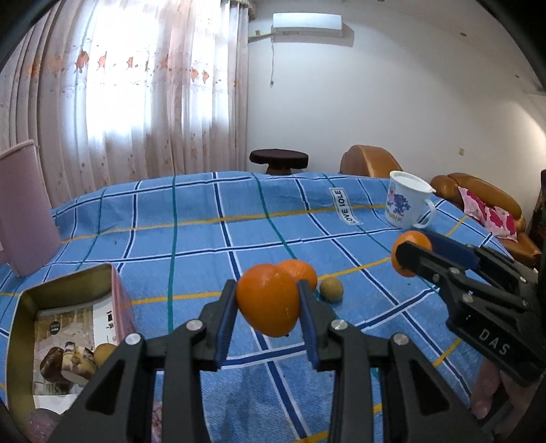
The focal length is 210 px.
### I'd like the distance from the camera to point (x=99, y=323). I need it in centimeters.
About 14.7 centimeters from the camera.

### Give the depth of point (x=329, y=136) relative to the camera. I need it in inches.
It's about 85.4 inches away.

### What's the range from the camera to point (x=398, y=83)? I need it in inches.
It's 62.4 inches away.

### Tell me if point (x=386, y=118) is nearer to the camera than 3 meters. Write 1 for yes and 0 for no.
1

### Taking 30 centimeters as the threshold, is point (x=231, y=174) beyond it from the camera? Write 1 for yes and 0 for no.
1

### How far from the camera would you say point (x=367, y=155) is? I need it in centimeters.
Somewhere near 124.1 centimeters.

